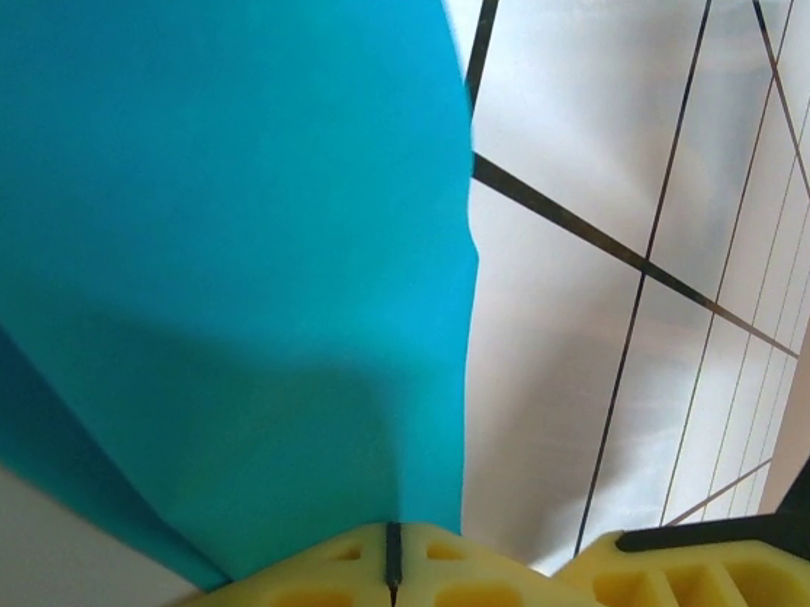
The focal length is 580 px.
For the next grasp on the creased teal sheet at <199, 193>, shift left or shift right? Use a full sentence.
The creased teal sheet at <199, 193> lies to the gripper's left.
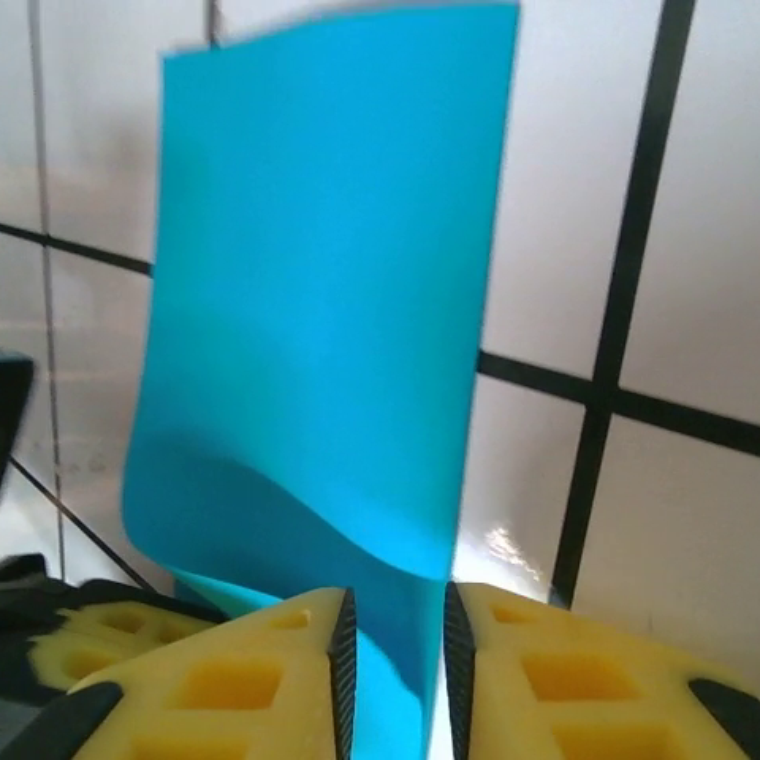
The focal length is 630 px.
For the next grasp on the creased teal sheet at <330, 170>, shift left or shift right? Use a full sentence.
The creased teal sheet at <330, 170> lies to the gripper's left.
